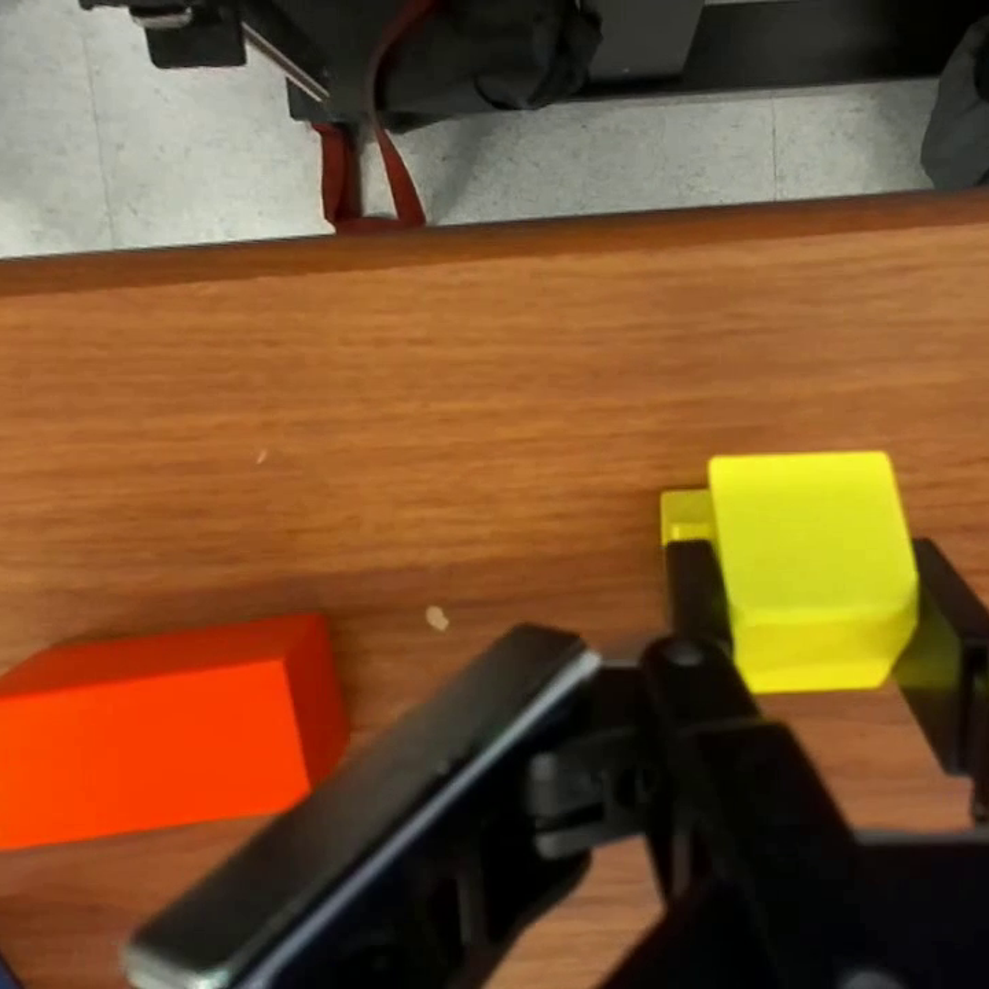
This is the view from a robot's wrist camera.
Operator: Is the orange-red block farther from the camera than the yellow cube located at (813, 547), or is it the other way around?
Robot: the orange-red block
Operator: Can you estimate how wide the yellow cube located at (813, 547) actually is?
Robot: ~0.030 meters
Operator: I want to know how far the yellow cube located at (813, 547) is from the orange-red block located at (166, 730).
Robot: ~0.122 meters
